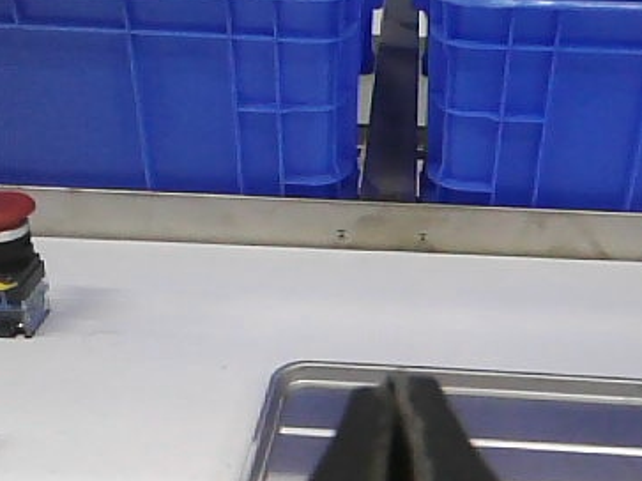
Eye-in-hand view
foreground pick, point [632, 165] vs point [214, 442] = Point [214, 442].
closer: point [13, 87] or point [395, 473] = Point [395, 473].
Distance (point [536, 137], point [395, 473]) = 46.4 centimetres.
